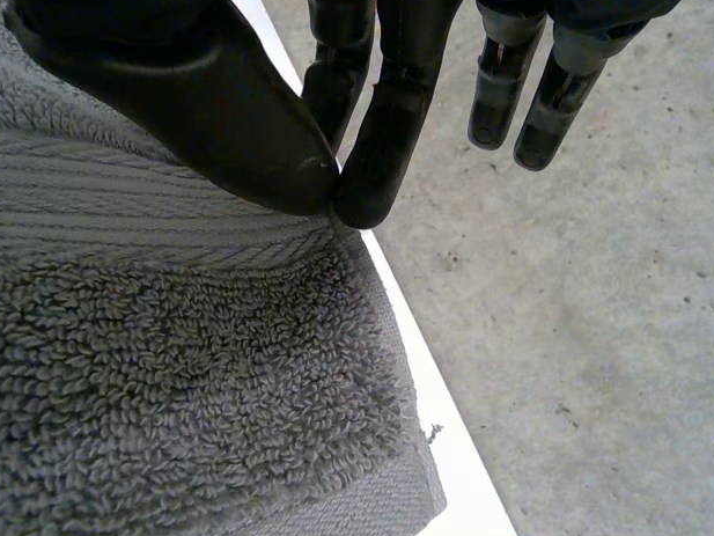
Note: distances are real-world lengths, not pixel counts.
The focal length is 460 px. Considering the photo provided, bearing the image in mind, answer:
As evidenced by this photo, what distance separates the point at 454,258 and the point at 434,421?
191mm

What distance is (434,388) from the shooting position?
510mm

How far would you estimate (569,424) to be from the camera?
0.49 m

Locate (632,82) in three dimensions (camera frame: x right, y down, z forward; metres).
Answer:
(0.293, -0.197, 0.480)

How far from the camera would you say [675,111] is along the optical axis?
462 millimetres

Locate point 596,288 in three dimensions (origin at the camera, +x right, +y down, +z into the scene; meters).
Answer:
(0.254, 0.022, 0.483)

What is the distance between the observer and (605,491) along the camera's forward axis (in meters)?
0.47

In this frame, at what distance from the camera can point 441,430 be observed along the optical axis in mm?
473

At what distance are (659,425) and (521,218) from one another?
252mm

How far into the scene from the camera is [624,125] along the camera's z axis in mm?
481

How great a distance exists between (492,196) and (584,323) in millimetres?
174

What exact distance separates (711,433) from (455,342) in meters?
0.26

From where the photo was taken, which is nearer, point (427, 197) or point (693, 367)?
point (693, 367)

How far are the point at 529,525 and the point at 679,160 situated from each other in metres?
0.42

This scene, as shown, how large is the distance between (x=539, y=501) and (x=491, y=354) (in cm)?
16.4

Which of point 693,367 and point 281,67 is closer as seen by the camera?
point 693,367

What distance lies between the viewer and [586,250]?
0.49 m

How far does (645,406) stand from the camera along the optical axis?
1.503 feet

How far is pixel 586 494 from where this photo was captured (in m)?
0.48

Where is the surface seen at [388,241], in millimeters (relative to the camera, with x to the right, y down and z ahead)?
(40, -34, 586)
